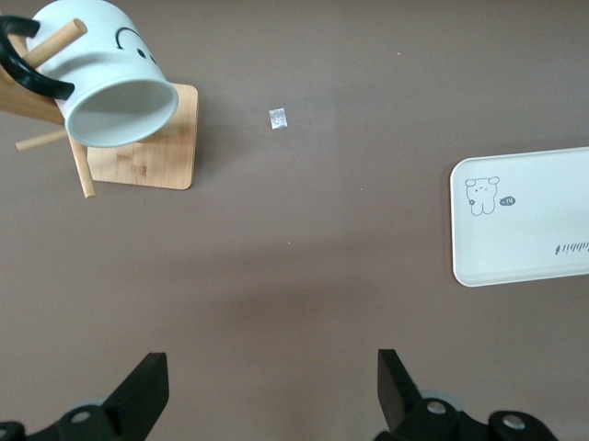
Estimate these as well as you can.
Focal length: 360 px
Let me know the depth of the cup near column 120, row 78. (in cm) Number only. 26.6
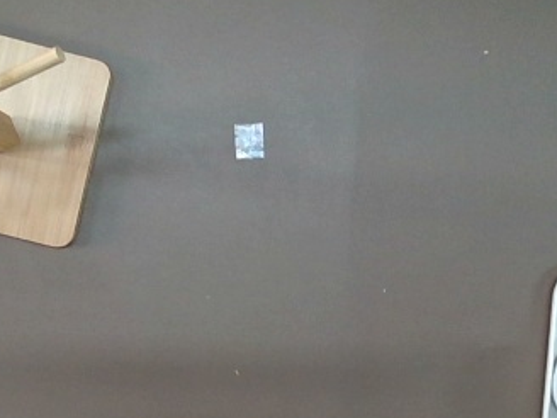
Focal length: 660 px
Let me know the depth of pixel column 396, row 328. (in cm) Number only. 58.2
